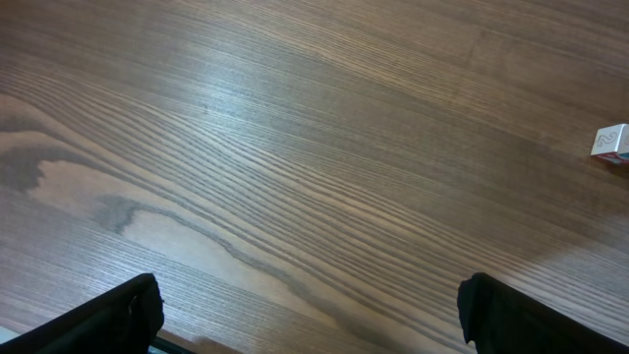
Q: How much distance separates the camera from the lone cube near (x=612, y=143)?
A: 317 mm
Q: Camera distance of the spot at pixel (x=30, y=251)?
A: 363 mm
Q: What's the depth of the spot at pixel (x=604, y=333) in this frame?
A: 327 mm
Q: Along the viewing direction, how far away is the spot at pixel (x=504, y=304)?
A: 79 mm
Q: Taking depth into account, what's the distance between the lone cube near (x=612, y=143) and the spot at pixel (x=30, y=251)?
A: 638 mm
